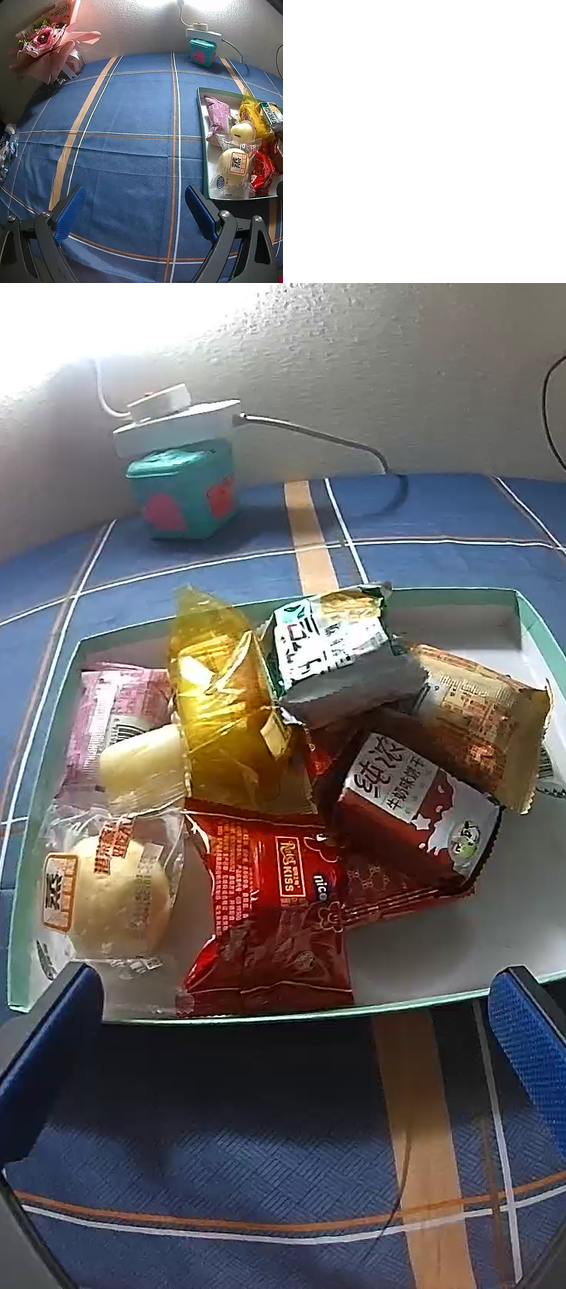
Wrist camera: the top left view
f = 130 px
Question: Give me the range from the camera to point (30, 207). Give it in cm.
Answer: approximately 19.9 centimetres

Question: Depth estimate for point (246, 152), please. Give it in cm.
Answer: approximately 14.9 centimetres

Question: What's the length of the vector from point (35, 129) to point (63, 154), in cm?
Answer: approximately 18.9 centimetres

